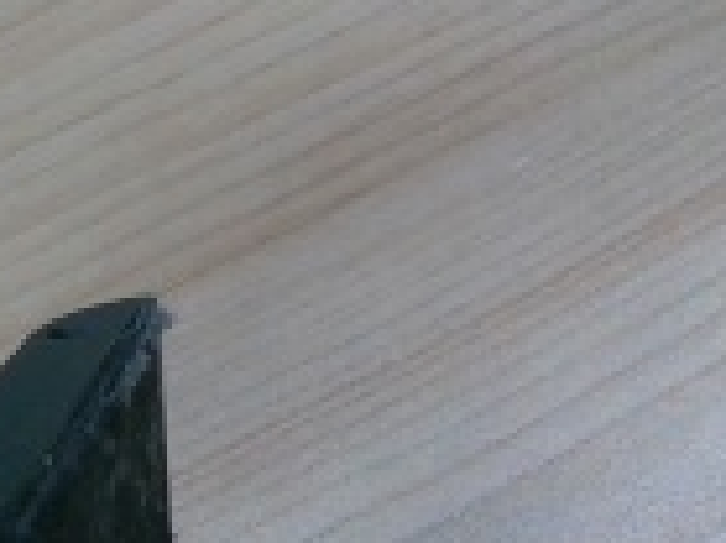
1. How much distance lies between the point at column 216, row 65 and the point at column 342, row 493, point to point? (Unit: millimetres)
77 mm
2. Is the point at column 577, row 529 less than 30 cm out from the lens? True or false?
True
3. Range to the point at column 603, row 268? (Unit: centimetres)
16 cm
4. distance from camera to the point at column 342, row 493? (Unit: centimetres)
14 cm
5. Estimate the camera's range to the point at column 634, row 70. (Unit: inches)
7 in
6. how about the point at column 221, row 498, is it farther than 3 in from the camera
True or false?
True
